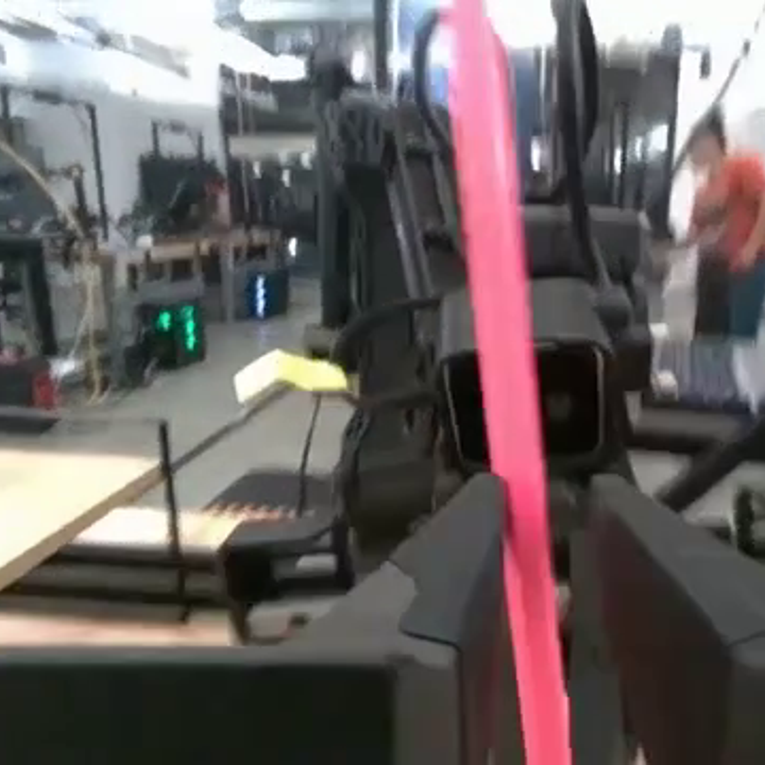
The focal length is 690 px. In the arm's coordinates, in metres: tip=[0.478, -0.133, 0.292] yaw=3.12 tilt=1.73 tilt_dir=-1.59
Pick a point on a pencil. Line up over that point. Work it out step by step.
Pencil: at (494, 298)
Where the gripper would land: (541, 713)
Gap right in the image ~ -0.011 m
Gap up in the image ~ 0.002 m
Image right, in the arm's axes = (cos(yaw), sin(yaw)) = (cos(3.12), sin(3.12)) = (-1.000, 0.022)
Image up, in the arm's axes = (-sin(yaw), cos(yaw)) = (-0.022, -1.000)
Move = gap right * image right + gap up * image up = -0.011 * (-1.000, 0.022) + 0.002 * (-0.022, -1.000) = (0.011, -0.002) m
Target = tip + move = (0.478, -0.133) + (0.011, -0.002) = (0.489, -0.135) m
Distance to move = sqrt(0.011**2 + (-0.002)**2) = 0.011 m
Lined up already (within 0.02 m)? 0.011 < 0.02, so yes
